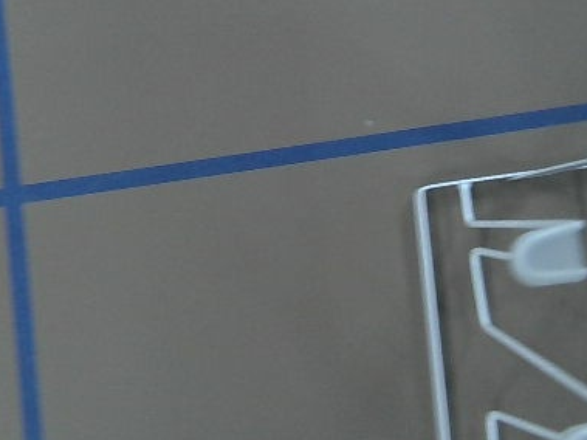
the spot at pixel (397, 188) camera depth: 0.423 m
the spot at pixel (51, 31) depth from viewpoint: 0.399 m
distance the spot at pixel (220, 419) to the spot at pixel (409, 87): 0.219 m
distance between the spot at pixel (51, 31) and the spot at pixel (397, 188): 0.217 m
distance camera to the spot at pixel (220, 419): 0.404 m
